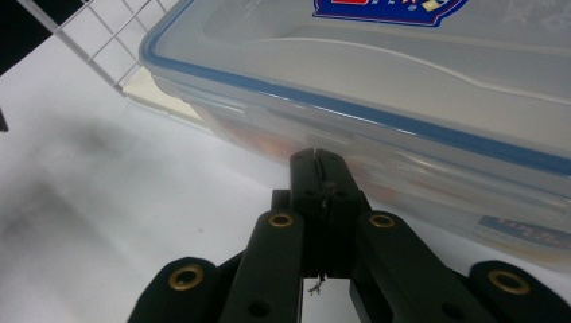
Question: What is the distance between the camera and the surface at (167, 250)? A rough figure will do. Spell it out.
Answer: Seventeen centimetres.

Question: What is the depth separation between the surface at (435, 265) and the surface at (125, 210), the farther of the two? A rough figure will do. Spell it out.
Answer: Thirteen centimetres.

Question: need distance the surface at (431, 230) to the surface at (377, 203)
A rough figure will do. Spell it out.
Answer: Three centimetres.

Question: What is the depth separation between the surface at (431, 230) and the surface at (384, 28), the farther of the two? A rough figure will do. Spell it out.
Answer: Six centimetres.

Question: How far does the camera sit from the surface at (377, 203)? A rough figure will do. Spell it out.
Answer: Fifteen centimetres.

Question: How far is the surface at (139, 121) from where the picture was taken? A rough figure will do. Spell it out.
Answer: Twenty-three centimetres.

